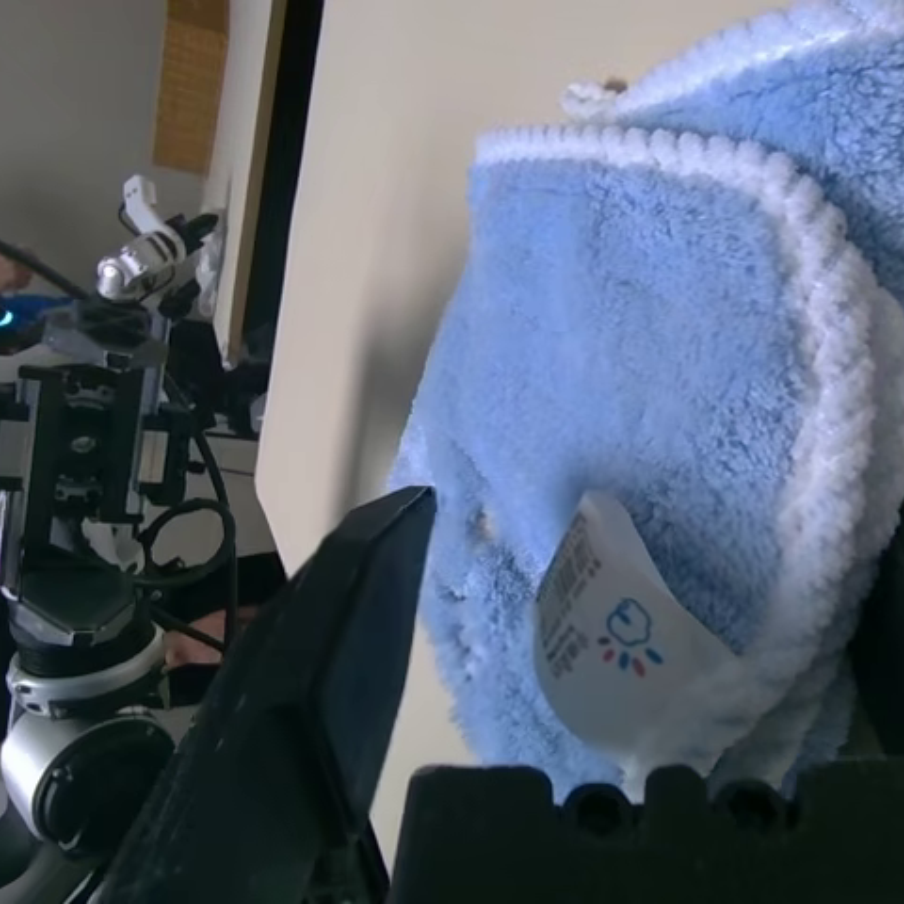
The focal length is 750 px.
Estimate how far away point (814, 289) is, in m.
0.096
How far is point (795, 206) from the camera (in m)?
0.099
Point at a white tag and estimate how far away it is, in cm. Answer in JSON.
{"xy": [620, 645], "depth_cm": 10.4}
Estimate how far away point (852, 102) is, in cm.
9.7
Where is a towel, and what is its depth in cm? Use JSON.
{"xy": [716, 319], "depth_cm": 11.1}
